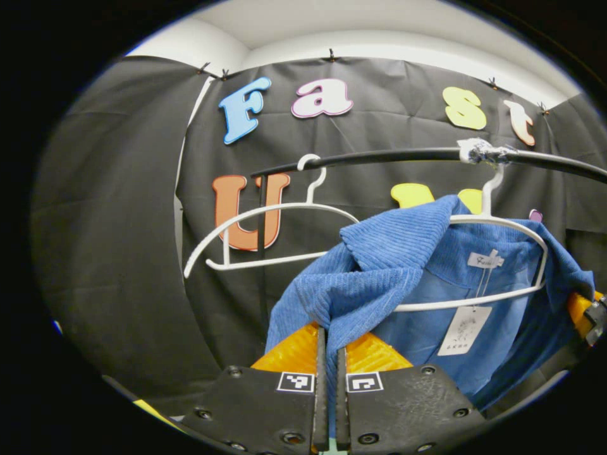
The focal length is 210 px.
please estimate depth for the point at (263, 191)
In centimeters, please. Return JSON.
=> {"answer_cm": 42.0}
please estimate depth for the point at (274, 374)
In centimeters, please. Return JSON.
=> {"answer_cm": 6.0}
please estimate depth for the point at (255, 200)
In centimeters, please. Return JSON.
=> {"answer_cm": 62.4}
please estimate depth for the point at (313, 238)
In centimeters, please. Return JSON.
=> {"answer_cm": 59.0}
